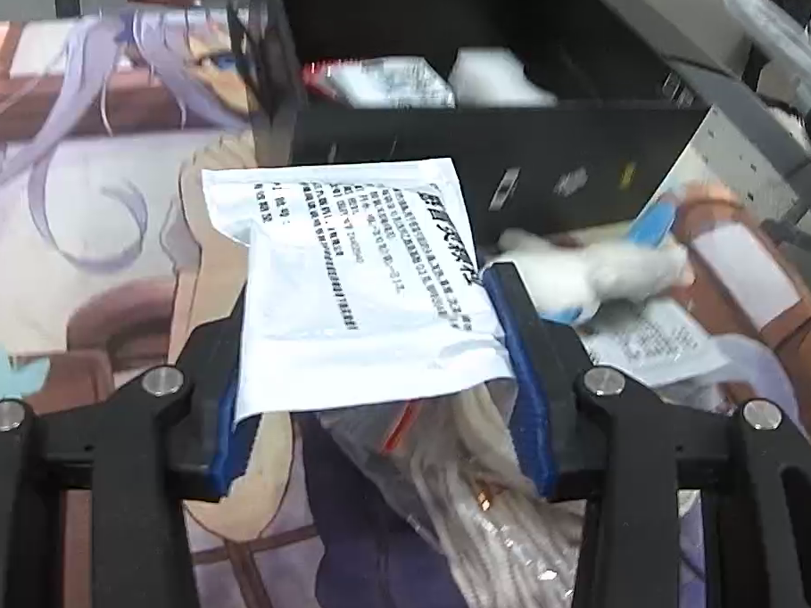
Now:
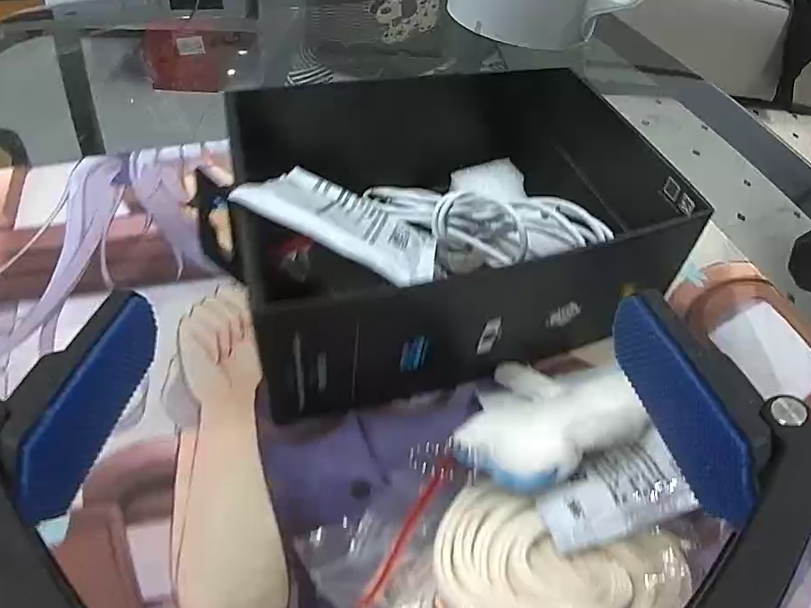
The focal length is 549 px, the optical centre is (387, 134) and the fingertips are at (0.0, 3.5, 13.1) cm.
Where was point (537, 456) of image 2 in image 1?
[564, 293]
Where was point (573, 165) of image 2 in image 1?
[570, 64]
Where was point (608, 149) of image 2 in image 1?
[607, 48]
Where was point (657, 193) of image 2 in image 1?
[655, 89]
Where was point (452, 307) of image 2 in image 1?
[474, 150]
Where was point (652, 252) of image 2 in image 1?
[653, 136]
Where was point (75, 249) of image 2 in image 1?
[73, 96]
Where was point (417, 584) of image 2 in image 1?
[438, 432]
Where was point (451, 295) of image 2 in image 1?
[475, 134]
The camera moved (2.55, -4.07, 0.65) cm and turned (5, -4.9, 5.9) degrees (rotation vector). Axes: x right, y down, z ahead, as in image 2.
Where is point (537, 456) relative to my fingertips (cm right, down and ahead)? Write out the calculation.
In image 1: (564, 293)
Lens distortion: too large to triangulate
Depth: about 13.6 cm
Right of the camera: about 4.4 cm
Down from the camera: about 9.4 cm
Offset = (right, down, depth) - fingertips = (4.4, 9.4, 13.6) - (0.0, 3.5, 13.1) = (4.4, 5.9, 0.5) cm
Would closing now pinch that exact spot? no
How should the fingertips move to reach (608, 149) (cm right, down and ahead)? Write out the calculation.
In image 1: (607, 48)
Lens distortion: too large to triangulate
Depth: about 25.1 cm
Right of the camera: about 10.7 cm
Down from the camera: about 0.7 cm
Offset = (right, down, depth) - fingertips = (10.7, 0.7, 25.1) - (0.0, 3.5, 13.1) = (10.7, -2.8, 12.0) cm
Would closing now pinch that exact spot? no
